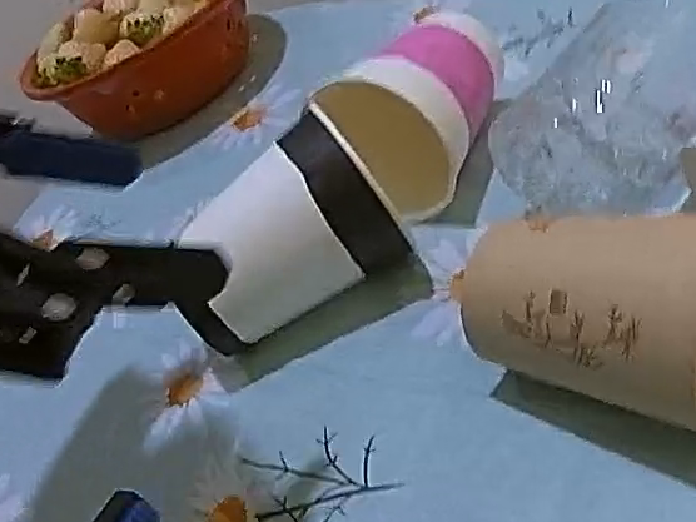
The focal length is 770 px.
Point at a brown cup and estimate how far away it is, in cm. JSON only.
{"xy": [647, 317], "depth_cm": 20.3}
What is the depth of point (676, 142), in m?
0.27
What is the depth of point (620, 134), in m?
0.26
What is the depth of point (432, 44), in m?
0.34
